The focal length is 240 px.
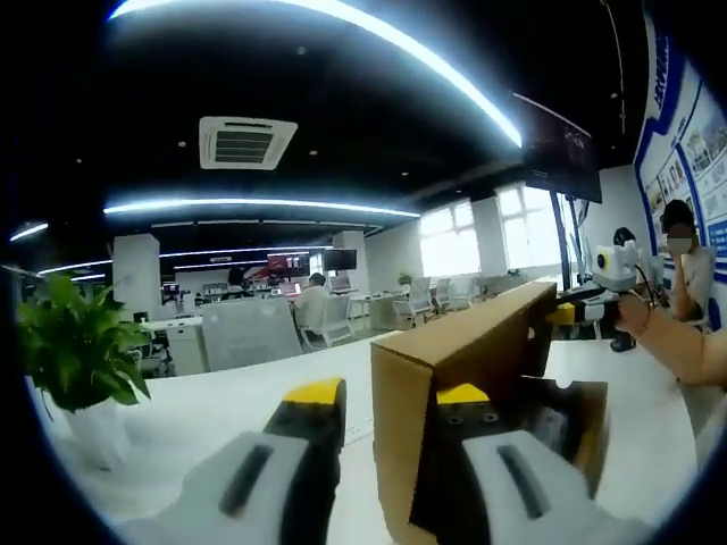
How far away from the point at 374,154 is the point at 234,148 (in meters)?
1.787

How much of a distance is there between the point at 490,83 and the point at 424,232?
13.554ft

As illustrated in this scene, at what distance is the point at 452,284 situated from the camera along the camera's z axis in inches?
172.33

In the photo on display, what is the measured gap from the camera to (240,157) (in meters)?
1.984

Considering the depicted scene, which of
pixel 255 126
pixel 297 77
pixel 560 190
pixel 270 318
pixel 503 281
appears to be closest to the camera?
pixel 560 190

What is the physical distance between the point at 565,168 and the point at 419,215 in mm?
4899

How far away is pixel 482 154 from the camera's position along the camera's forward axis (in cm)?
311.4

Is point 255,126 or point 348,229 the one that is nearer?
point 255,126

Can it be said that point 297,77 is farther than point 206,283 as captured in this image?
No

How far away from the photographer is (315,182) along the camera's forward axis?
11.051ft

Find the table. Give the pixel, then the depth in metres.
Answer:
(205, 408), 0.405 metres

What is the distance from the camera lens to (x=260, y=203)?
3716mm

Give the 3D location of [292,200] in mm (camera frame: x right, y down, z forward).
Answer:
(-1467, -1260, 3670)

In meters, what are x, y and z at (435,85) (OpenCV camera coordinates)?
(0.517, -1.777, 1.668)

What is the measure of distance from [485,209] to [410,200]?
1.582m

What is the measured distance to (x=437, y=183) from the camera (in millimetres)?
4130

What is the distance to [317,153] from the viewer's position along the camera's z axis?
102.84 inches

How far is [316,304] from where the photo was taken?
2581 mm

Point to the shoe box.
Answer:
(568, 414)
